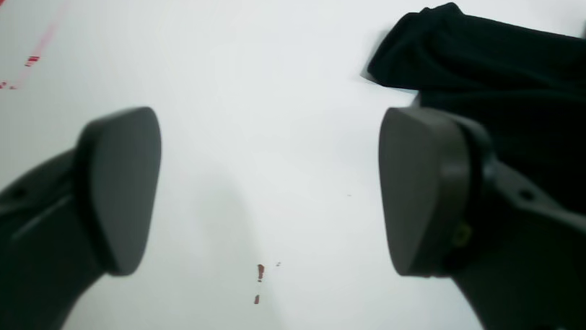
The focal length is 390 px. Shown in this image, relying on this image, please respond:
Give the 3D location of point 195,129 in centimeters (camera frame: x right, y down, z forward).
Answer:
(-7.5, -2.7, 29.9)

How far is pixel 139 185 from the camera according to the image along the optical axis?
9.7 centimetres

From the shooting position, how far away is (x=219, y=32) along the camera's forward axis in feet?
1.221

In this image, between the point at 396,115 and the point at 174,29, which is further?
the point at 174,29

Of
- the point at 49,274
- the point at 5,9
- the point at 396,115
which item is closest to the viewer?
the point at 49,274

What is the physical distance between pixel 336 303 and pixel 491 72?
219 mm

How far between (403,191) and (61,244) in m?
0.073

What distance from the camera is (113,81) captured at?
335 millimetres

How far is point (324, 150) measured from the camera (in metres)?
0.283

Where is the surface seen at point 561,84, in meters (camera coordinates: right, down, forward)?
(0.207, -0.062, 0.307)

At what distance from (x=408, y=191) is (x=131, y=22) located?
38.3cm

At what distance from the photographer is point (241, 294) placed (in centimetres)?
22.3

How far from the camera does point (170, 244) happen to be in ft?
0.795

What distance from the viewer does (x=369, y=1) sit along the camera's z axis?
39.5 cm

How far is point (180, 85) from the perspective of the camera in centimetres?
32.9

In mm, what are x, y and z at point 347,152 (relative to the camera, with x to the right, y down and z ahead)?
(39, -9, 282)

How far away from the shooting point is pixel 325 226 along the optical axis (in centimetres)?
24.8

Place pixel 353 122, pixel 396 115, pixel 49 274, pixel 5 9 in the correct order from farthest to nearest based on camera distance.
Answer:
pixel 5 9, pixel 353 122, pixel 396 115, pixel 49 274

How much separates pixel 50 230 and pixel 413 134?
77 mm

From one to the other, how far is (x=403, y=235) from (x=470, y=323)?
15.4cm

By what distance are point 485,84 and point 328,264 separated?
0.195 meters

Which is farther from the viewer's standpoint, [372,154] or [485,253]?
[372,154]

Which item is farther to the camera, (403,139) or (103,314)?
(103,314)
